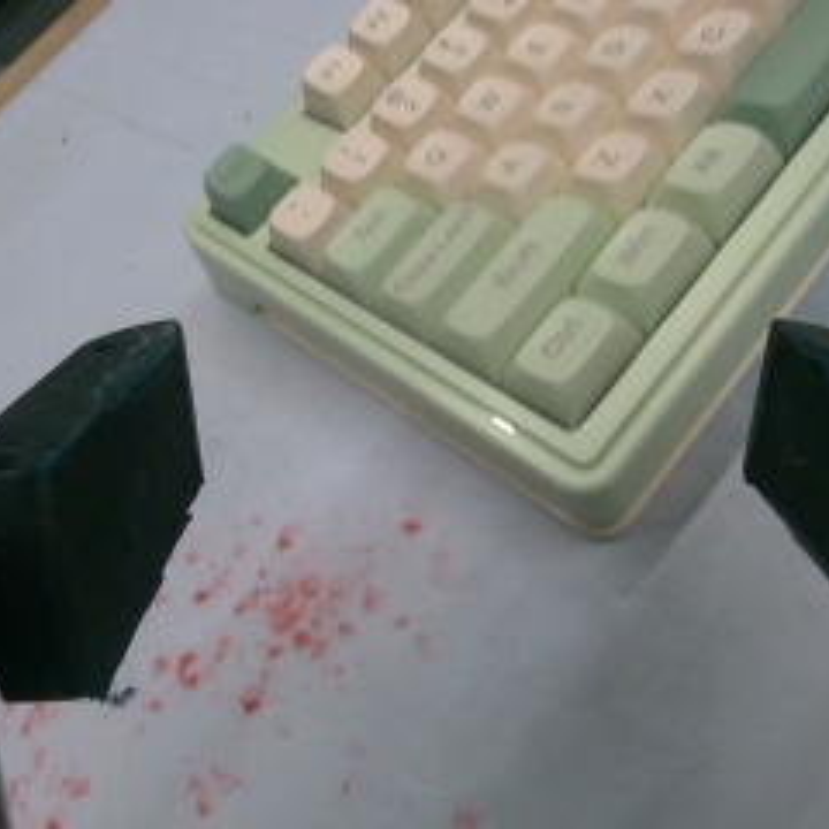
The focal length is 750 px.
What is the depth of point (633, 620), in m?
0.137
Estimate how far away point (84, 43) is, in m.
0.366
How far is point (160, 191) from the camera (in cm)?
27.3
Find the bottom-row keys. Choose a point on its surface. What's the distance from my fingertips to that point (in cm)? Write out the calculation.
Where the fingertips would meet: at (469, 383), depth ≈ 10.8 cm
Bottom-row keys: at (561, 340), depth ≈ 13.8 cm
Forward = object depth - fingertip depth = 13.8 - 10.8 = 3.0 cm
Right of the fingertips ≈ 1.8 cm
Down from the fingertips ≈ -0.9 cm
Total distance = sqrt(forward^2 + right^2 + down^2) = sqrt(3.0^2 + 1.8^2 + (-0.9)^2) = 3.6 cm
